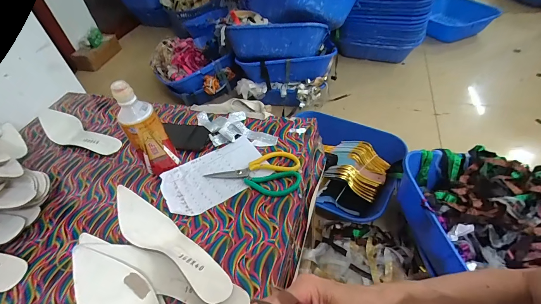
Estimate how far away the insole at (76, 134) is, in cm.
66.4
